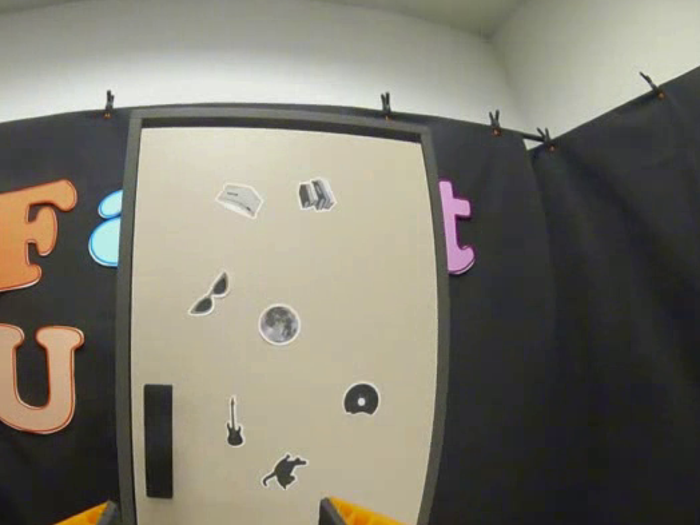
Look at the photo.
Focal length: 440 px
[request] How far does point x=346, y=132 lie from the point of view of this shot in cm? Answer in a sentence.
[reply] Judging by eye, point x=346, y=132 is 52.5 centimeters from the camera.
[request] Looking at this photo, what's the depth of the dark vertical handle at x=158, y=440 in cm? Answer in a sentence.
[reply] In camera coordinates, the dark vertical handle at x=158, y=440 has a depth of 36.3 centimeters.
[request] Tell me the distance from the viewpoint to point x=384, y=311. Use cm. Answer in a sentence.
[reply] The estimated depth of point x=384, y=311 from the camera is 48.1 centimeters.
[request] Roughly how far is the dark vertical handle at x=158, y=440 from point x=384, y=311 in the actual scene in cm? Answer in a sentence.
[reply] The direct distance between the dark vertical handle at x=158, y=440 and point x=384, y=311 works out to 28.5 centimeters.
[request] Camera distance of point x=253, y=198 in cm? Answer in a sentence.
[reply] The range from the camera to point x=253, y=198 is 46.7 centimeters.
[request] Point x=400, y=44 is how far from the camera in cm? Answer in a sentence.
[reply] From the viewpoint of this photo, point x=400, y=44 is 177.7 centimeters away.
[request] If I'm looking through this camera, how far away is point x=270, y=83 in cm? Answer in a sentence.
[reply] Judging by eye, point x=270, y=83 is 151.7 centimeters from the camera.
